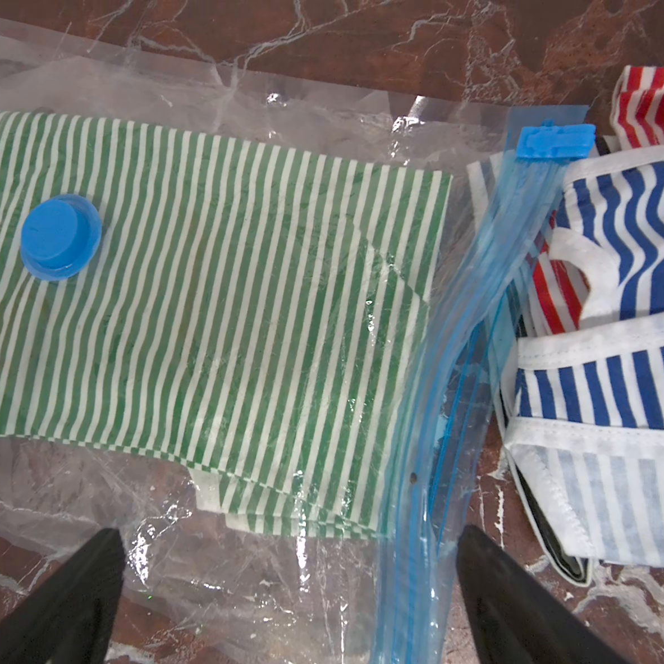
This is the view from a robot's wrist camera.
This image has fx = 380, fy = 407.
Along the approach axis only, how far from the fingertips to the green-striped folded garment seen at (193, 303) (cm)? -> 14.9 centimeters
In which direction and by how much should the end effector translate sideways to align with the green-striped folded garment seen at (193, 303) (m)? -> left 0.056 meters
